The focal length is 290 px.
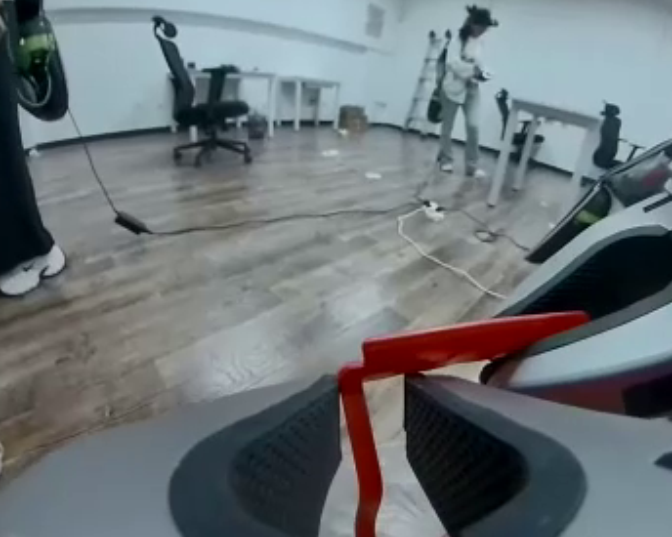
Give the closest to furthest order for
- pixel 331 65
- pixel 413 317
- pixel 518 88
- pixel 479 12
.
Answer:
pixel 413 317
pixel 479 12
pixel 518 88
pixel 331 65

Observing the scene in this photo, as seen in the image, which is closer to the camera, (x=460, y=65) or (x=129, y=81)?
(x=460, y=65)

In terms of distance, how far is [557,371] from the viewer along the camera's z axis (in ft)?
0.270

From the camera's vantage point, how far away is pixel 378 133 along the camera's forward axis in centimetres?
444.6

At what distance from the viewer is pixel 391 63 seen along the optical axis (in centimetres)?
479.4

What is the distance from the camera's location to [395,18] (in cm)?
427.3

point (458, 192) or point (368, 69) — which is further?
point (368, 69)

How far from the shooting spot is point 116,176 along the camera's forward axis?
71.39 inches

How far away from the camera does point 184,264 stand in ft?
3.411

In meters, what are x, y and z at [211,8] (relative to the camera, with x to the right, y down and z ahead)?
(-1.622, -3.117, 2.700)

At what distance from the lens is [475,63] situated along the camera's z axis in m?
2.109

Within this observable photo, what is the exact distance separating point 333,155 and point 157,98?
7.895 ft

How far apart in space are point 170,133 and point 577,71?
5.507m

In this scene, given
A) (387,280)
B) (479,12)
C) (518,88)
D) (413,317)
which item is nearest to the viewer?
(413,317)

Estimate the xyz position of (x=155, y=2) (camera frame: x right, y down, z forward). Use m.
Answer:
(-2.148, -2.893, 2.295)

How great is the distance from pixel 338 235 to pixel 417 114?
15.175ft

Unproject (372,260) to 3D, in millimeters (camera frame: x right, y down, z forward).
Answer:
(146, -30, 1183)

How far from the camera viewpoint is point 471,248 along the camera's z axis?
134.7 centimetres

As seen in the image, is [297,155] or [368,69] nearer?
[297,155]

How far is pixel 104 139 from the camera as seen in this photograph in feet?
9.325

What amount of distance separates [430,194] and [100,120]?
372.4 cm

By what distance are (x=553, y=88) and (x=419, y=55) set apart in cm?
245.7

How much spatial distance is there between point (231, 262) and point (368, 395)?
68.9 cm
